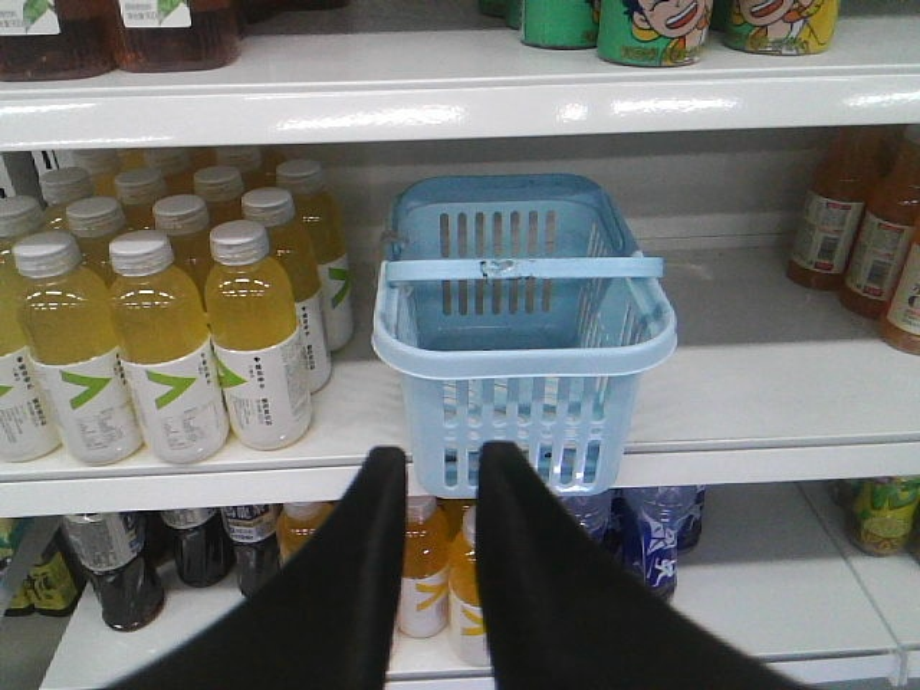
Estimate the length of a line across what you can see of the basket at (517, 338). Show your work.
Real span: about 18.1 cm
Edge pixels: (375, 303), (647, 370)
Apparent span = sqrt((647 - 375)^2 + (370 - 303)^2) = 280 px
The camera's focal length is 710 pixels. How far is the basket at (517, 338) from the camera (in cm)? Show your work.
Distance from the camera = focal length * real span / apparent span = 710 * 18.1 / 280 = 45.9 cm
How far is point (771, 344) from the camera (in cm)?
69.4
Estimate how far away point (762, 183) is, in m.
0.829
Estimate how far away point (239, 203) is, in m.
0.599
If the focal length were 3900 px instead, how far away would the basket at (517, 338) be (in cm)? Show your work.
Distance from the camera = focal length * real span / apparent span = 3900 * 18.1 / 280 = 252.1 cm
